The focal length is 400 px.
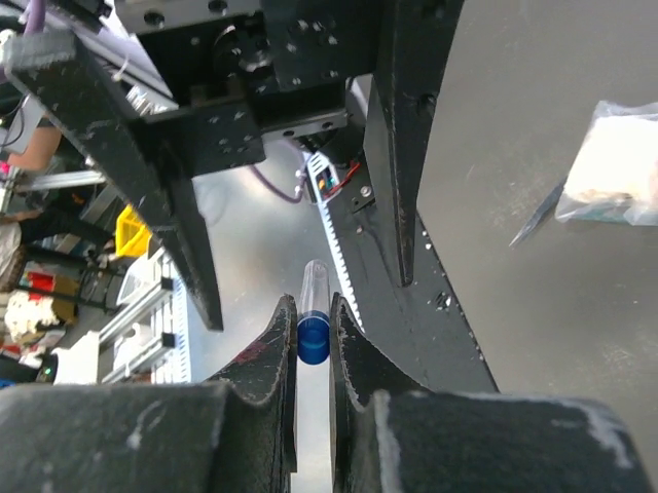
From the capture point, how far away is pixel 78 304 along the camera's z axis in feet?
9.903

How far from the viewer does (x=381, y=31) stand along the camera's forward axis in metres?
0.137

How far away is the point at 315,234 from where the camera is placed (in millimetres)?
577

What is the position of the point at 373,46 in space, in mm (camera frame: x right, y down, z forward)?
(16, -73, 144)

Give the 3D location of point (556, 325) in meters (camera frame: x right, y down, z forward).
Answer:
(0.198, 0.065, 0.348)

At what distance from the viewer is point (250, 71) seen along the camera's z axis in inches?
6.36

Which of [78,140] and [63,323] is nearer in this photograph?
[78,140]

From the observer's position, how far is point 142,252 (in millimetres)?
2459

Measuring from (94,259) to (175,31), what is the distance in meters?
3.394

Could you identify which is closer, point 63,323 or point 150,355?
point 150,355

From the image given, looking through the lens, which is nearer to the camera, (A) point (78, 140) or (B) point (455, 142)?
(A) point (78, 140)

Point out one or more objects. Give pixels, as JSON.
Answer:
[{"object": "clear tube", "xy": [314, 308]}]

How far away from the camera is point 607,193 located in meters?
0.331

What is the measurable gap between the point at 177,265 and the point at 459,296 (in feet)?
1.052

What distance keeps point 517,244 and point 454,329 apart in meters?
0.103

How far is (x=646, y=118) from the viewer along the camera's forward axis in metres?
0.328

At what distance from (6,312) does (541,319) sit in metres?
4.038

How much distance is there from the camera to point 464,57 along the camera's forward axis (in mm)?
495
